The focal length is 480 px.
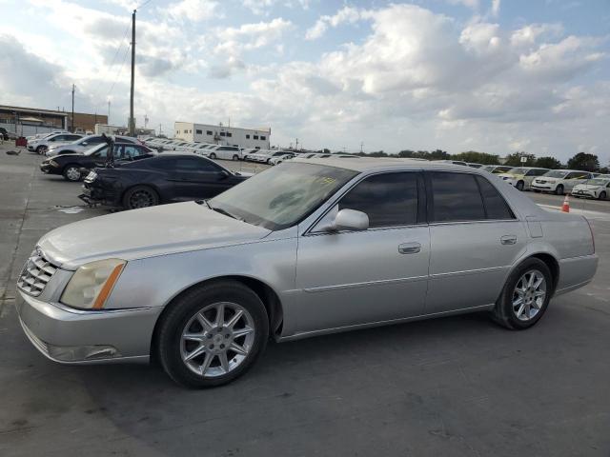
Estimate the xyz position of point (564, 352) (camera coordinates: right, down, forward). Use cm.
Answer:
(229, 109, 423)

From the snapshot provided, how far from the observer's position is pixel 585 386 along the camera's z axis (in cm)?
361

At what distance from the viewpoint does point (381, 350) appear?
404 cm

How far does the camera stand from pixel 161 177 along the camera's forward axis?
10.0 meters

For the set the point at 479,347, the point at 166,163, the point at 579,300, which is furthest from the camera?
the point at 166,163

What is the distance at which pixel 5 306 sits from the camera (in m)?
4.57

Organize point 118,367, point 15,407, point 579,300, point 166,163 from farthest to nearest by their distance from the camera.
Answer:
point 166,163, point 579,300, point 118,367, point 15,407

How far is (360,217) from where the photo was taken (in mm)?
3465

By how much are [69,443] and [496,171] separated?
34.1 meters

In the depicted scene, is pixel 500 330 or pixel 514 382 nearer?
pixel 514 382

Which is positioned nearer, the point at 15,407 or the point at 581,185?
the point at 15,407

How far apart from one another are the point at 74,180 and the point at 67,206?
5820mm

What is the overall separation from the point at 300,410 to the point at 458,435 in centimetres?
97

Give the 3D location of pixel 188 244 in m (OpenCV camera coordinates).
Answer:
(-0.77, 0.10, 3.18)

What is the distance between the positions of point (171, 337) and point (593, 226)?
13.4 meters

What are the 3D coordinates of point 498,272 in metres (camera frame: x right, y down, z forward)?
(1.76, 0.40, 4.37)

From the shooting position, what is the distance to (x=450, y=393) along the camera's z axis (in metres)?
3.38

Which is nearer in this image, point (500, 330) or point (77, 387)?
point (77, 387)

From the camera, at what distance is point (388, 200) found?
13.0ft

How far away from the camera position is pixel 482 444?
2812 millimetres

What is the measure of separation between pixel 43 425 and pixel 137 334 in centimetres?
70

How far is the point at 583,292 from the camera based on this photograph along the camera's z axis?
6.15 metres

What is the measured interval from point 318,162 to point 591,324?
10.9 feet
